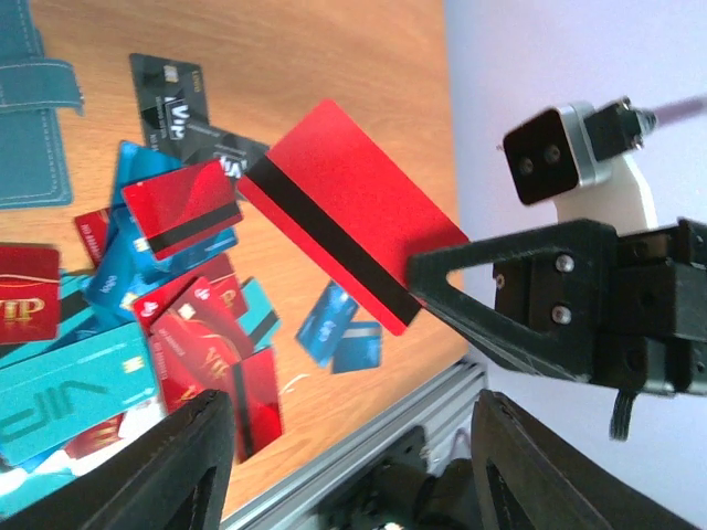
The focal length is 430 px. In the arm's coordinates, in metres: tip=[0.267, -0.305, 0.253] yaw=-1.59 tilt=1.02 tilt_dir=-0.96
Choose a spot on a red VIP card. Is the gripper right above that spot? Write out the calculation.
Red VIP card: at (180, 207)
Where the gripper would land: (18, 336)
Gap right in the picture ≈ 0.091 m
Gap up in the picture ≈ 0.088 m
Picture right, in the arm's axes = (cos(yaw), sin(yaw)) = (cos(-1.59), sin(-1.59)) = (-0.019, -1.000)
Picture up, in the arm's axes = (-sin(yaw), cos(yaw)) = (1.000, -0.019)
Move = gap right * picture right + gap up * picture up = 0.091 * (-0.019, -1.000) + 0.088 * (1.000, -0.019) = (0.086, -0.093) m
New position = tip + move = (0.267, -0.305) + (0.086, -0.093) = (0.353, -0.398) m
Distance to move = sqrt(0.086^2 + (-0.093)^2) = 0.127 m
Lined up (within 0.02 m)? 0.127 >= 0.02, so no
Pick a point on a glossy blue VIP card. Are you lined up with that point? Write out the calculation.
Glossy blue VIP card: at (320, 334)
Where the gripper would land: (18, 336)
Gap right in the picture ≈ 0.250 m
Gap up in the picture ≈ -0.015 m
Picture right, in the arm's axes = (cos(yaw), sin(yaw)) = (cos(-1.59), sin(-1.59)) = (-0.019, -1.000)
Picture up, in the arm's axes = (-sin(yaw), cos(yaw)) = (1.000, -0.019)
Move = gap right * picture right + gap up * picture up = 0.250 * (-0.019, -1.000) + (-0.015) * (1.000, -0.019) = (-0.020, -0.250) m
New position = tip + move = (0.267, -0.305) + (-0.020, -0.250) = (0.247, -0.555) m
Distance to move = sqrt((-0.020)^2 + (-0.250)^2) = 0.251 m
Lined up (within 0.02 m)? 0.251 >= 0.02, so no
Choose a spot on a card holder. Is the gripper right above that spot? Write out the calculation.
Card holder: at (38, 85)
Where the gripper would land: (18, 336)
Gap right in the picture ≈ -0.009 m (measured parallel to the ground, though from here the point appears right of the landing spot)
Gap up in the picture ≈ 0.129 m
Picture right, in the arm's axes = (cos(yaw), sin(yaw)) = (cos(-1.59), sin(-1.59)) = (-0.019, -1.000)
Picture up, in the arm's axes = (-sin(yaw), cos(yaw)) = (1.000, -0.019)
Move = gap right * picture right + gap up * picture up = -0.009 * (-0.019, -1.000) + 0.129 * (1.000, -0.019) = (0.129, 0.007) m
New position = tip + move = (0.267, -0.305) + (0.129, 0.007) = (0.396, -0.298) m
Distance to move = sqrt(0.129^2 + 0.007^2) = 0.129 m
Lined up (within 0.02 m)? 0.129 >= 0.02, so no
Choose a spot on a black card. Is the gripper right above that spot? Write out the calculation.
Black card: at (170, 93)
Where the gripper would land: (18, 336)
Gap right in the picture ≈ 0.081 m
Gap up in the picture ≈ 0.171 m
Picture right, in the arm's axes = (cos(yaw), sin(yaw)) = (cos(-1.59), sin(-1.59)) = (-0.019, -1.000)
Picture up, in the arm's axes = (-sin(yaw), cos(yaw)) = (1.000, -0.019)
Move = gap right * picture right + gap up * picture up = 0.081 * (-0.019, -1.000) + 0.171 * (1.000, -0.019) = (0.169, -0.084) m
New position = tip + move = (0.267, -0.305) + (0.169, -0.084) = (0.436, -0.389) m
Distance to move = sqrt(0.169^2 + (-0.084)^2) = 0.189 m
Lined up (within 0.02 m)? 0.189 >= 0.02, so no
